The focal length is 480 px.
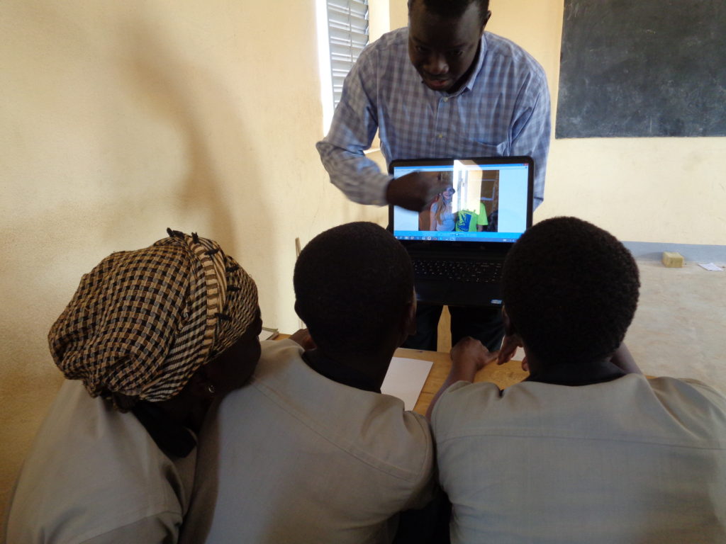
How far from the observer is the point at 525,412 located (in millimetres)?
638

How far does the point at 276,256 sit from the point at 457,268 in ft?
3.04

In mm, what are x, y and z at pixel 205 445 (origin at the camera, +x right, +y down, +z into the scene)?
(-227, 251, 692)

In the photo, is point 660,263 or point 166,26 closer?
point 166,26

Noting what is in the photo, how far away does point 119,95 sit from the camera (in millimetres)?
1229

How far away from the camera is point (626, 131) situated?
139 inches

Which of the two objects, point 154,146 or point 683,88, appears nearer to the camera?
point 154,146

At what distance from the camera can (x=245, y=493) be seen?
64 centimetres

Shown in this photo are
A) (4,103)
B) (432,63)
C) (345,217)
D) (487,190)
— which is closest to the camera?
(4,103)

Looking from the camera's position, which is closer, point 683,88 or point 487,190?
point 487,190

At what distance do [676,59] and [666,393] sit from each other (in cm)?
353

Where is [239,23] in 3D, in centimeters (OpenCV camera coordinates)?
(-43, -87, 168)

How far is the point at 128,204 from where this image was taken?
1.28 m

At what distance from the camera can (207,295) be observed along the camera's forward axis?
0.63 meters

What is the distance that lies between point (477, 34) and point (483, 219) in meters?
0.51

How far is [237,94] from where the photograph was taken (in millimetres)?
1696

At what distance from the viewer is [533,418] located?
0.63 meters

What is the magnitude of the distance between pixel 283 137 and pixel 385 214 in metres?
1.55

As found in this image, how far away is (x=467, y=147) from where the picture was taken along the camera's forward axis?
1.44m

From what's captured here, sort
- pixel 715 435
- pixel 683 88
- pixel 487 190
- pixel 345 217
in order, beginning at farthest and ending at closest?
pixel 683 88, pixel 345 217, pixel 487 190, pixel 715 435

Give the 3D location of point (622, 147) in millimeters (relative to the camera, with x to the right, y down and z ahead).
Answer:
(1950, -936, 3613)

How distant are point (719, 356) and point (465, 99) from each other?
2.00 metres

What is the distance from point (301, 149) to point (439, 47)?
3.67 ft
